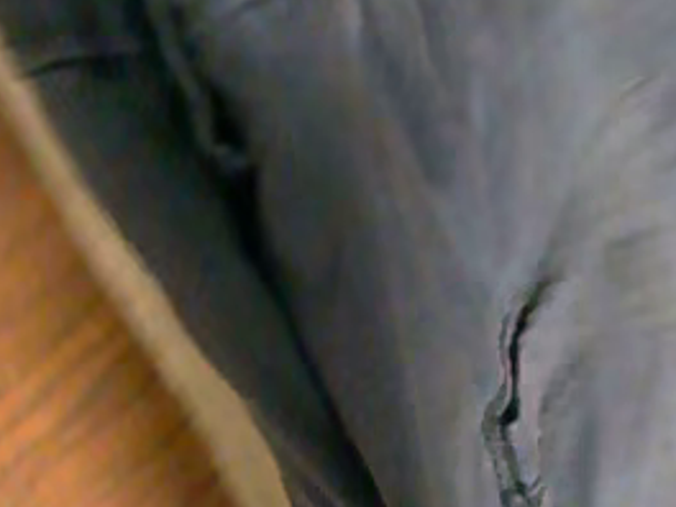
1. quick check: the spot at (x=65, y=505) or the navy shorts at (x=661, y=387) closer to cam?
The spot at (x=65, y=505).
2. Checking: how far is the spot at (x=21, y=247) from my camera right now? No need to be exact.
19 centimeters.
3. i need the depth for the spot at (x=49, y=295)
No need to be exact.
19 centimeters.
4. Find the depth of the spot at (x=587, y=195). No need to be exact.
26 centimeters.
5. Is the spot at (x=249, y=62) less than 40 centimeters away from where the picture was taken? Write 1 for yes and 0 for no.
1
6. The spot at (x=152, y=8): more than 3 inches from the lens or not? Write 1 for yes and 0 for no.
1
